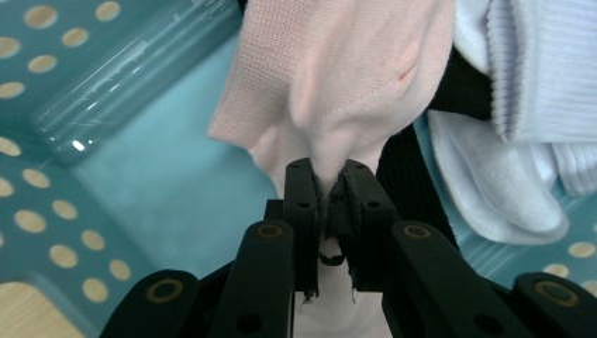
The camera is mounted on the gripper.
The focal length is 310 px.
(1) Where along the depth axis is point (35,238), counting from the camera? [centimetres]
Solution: 9.6
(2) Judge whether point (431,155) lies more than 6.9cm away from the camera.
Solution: yes
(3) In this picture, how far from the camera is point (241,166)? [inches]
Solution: 5.4
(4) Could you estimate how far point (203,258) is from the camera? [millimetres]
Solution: 140
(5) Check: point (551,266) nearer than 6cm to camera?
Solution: no
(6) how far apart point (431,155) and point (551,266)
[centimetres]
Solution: 7.2
